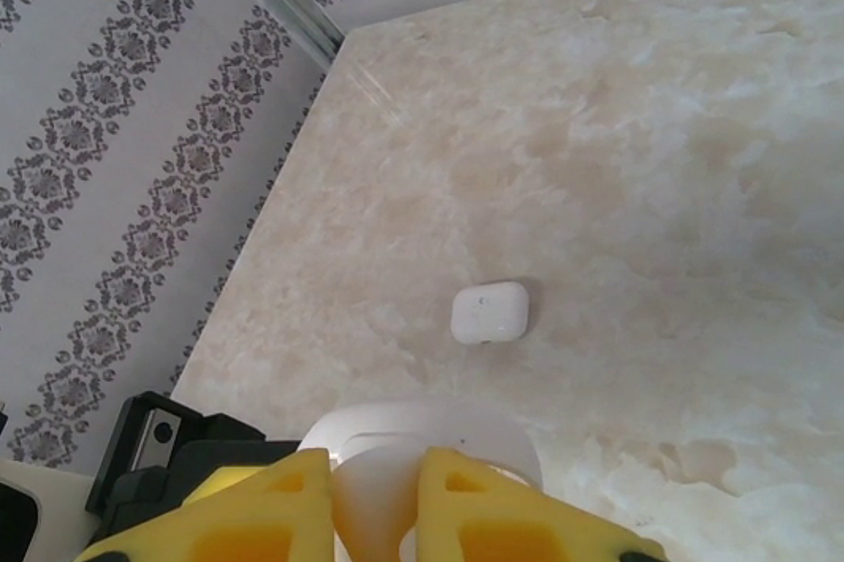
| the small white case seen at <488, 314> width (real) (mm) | 41 |
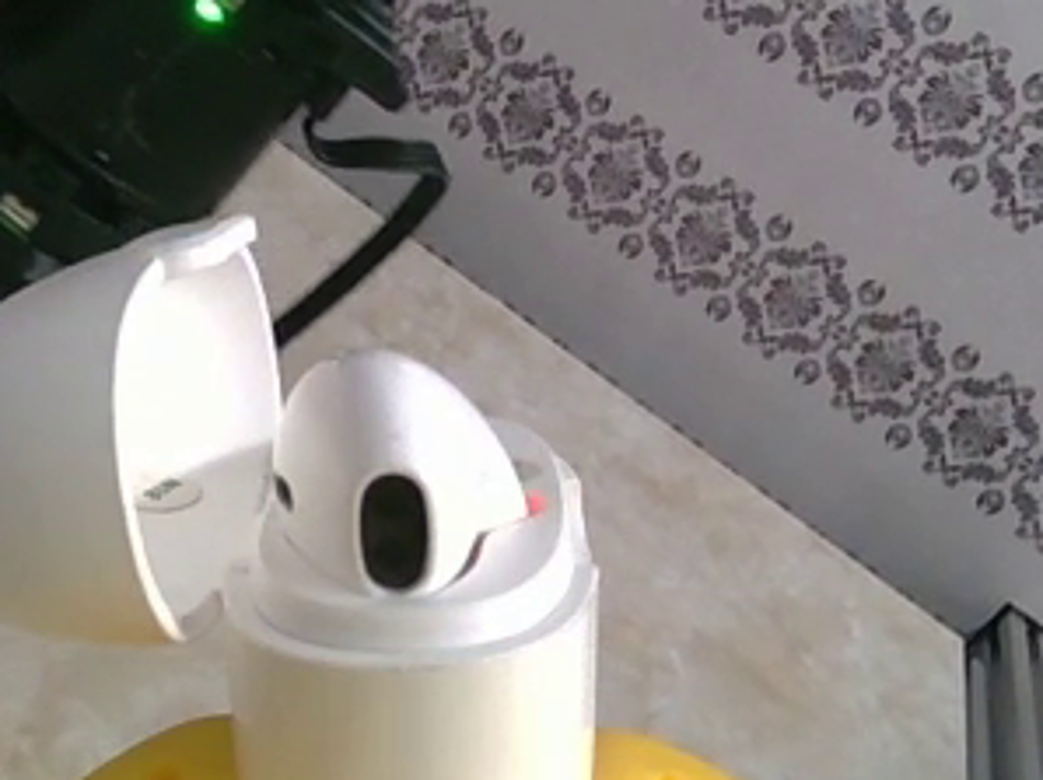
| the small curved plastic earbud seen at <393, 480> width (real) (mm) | 13 |
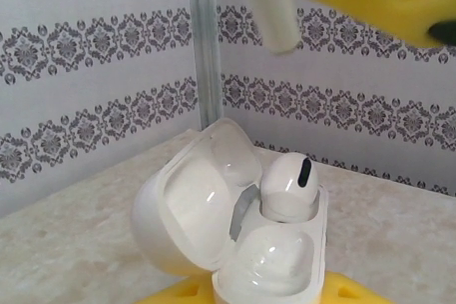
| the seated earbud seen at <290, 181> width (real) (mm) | 15 |
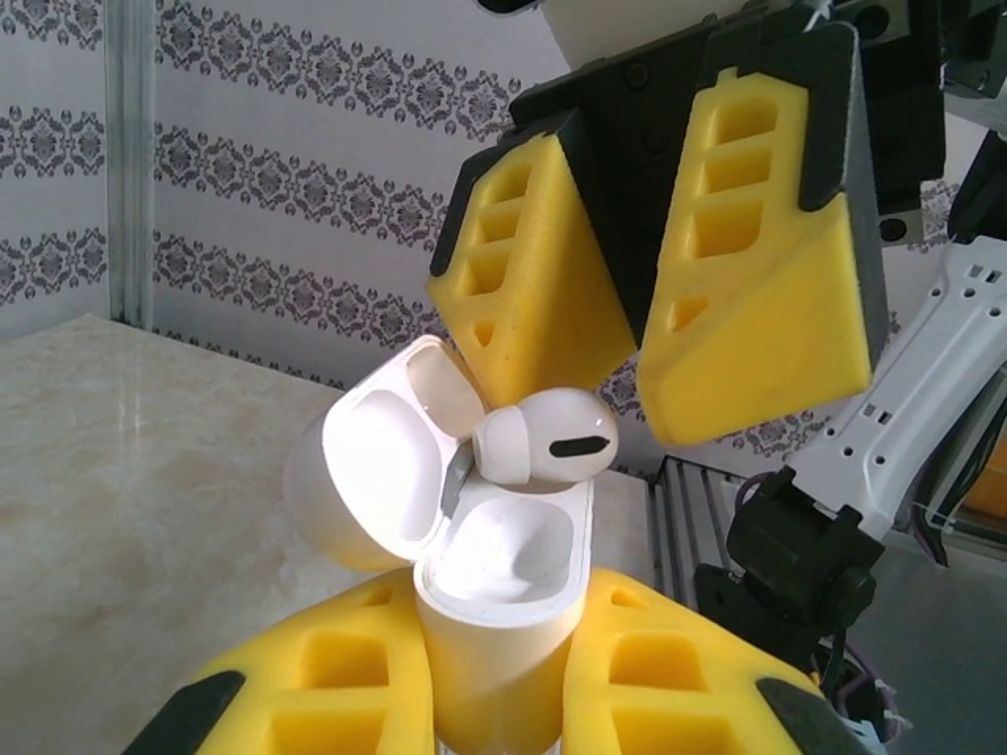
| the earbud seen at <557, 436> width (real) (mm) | 14 |
